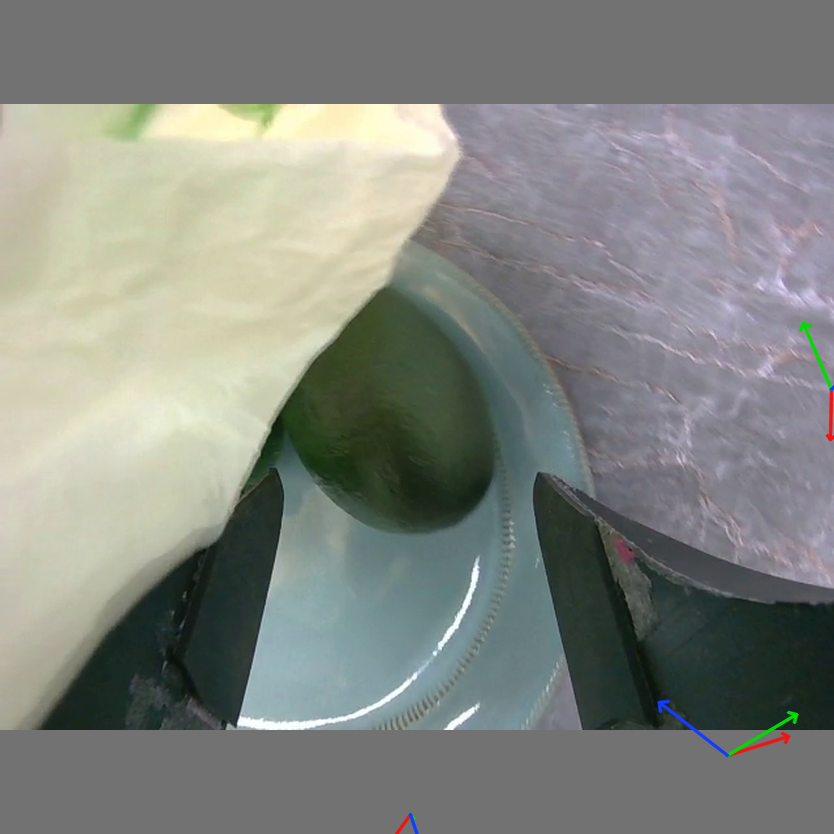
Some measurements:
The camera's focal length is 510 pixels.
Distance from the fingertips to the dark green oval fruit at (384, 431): 2.0 cm.
